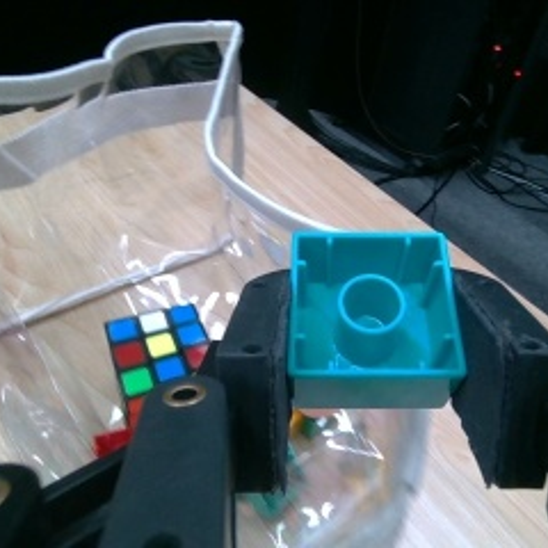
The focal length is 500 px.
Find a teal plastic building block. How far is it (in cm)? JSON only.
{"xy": [373, 329], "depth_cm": 9.2}
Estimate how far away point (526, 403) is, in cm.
7.3
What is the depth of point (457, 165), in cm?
184.6
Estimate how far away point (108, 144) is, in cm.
29.4
